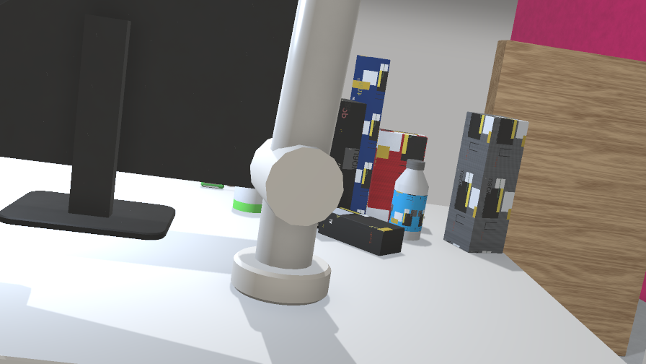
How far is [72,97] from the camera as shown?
3.109 ft

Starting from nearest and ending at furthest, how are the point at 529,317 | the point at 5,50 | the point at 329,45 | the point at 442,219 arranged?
the point at 329,45, the point at 529,317, the point at 5,50, the point at 442,219

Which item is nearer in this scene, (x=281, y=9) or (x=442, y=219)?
(x=281, y=9)

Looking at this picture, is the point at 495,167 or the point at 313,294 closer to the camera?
the point at 313,294

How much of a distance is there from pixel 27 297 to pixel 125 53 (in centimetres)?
37.9

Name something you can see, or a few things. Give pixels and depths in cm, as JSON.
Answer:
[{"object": "monitor", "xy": [136, 100], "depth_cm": 95.7}, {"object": "bottle", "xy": [410, 200], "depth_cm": 111.6}, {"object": "box", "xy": [485, 182], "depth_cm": 108.8}]

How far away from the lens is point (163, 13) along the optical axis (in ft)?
3.078

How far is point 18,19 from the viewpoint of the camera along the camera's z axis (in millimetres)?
921

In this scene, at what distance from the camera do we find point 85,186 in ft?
3.104

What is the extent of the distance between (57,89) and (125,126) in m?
0.102

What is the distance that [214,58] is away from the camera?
95.7cm

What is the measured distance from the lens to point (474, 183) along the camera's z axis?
1101mm

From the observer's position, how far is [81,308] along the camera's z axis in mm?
666

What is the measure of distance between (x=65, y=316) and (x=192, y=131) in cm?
38.8

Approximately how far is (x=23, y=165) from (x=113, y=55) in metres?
0.446

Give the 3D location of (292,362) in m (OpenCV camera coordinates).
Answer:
(-0.028, 0.162, 0.618)

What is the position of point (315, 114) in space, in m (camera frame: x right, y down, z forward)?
(-0.008, -0.072, 0.740)

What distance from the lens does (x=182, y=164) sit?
980 mm
